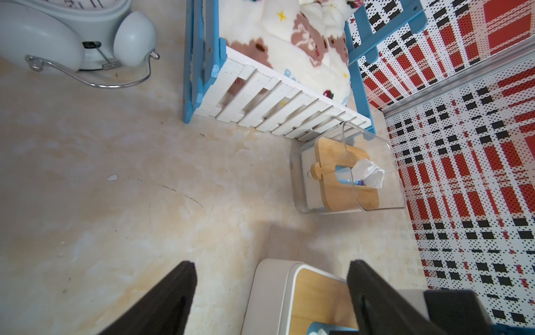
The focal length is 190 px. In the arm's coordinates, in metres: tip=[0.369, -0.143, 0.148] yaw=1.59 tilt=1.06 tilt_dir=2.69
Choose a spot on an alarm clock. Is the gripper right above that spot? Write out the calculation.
Alarm clock: at (71, 36)
Spot straight below the gripper: (187, 263)
Gap right in the picture ≈ -0.126 m
Gap up in the picture ≈ 0.149 m
Picture right, in the arm's axes = (cos(yaw), sin(yaw)) = (cos(1.59), sin(1.59)) = (-0.019, 1.000)
Picture up, in the arm's axes = (-sin(yaw), cos(yaw)) = (-1.000, -0.019)
Move = gap right × picture right + gap up × picture up = -0.126 × (-0.019, 1.000) + 0.149 × (-1.000, -0.019) = (-0.147, -0.129) m
New position = tip + move = (0.369, -0.143) + (-0.147, -0.129) = (0.222, -0.272) m
Length of the move = √((-0.147)² + (-0.129)²) = 0.196 m
Lined up (within 0.02 m)? 0.196 ≥ 0.02, so no
